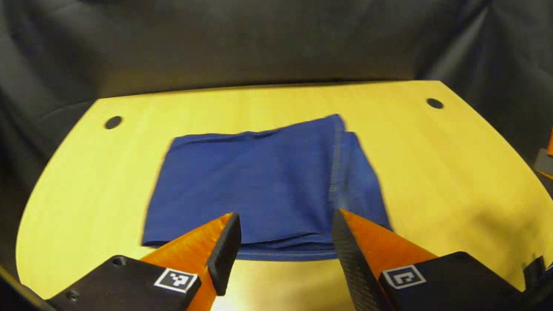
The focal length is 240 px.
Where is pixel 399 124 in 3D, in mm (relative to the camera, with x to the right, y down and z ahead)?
(264, -67, 454)

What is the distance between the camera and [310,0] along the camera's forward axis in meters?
0.369

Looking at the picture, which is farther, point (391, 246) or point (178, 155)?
point (178, 155)

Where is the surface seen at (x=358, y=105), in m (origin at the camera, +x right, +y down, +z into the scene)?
(0.189, -0.127, 0.503)

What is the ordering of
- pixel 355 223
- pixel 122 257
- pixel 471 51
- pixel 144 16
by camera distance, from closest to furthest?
pixel 122 257 < pixel 355 223 < pixel 144 16 < pixel 471 51

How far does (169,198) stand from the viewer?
331mm

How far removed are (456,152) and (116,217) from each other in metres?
0.643

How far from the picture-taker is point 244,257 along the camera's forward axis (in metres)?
0.280

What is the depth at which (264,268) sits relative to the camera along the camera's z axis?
27.2cm

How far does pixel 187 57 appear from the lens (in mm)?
444

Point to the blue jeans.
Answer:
(266,182)

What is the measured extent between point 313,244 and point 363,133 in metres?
0.267

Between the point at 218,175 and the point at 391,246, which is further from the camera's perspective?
the point at 218,175

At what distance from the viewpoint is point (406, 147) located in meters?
0.408

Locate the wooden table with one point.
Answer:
[447, 175]

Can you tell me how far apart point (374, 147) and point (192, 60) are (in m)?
0.432

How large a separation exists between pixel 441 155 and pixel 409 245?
39.2 centimetres

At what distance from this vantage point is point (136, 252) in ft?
0.905

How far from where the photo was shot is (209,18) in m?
0.375
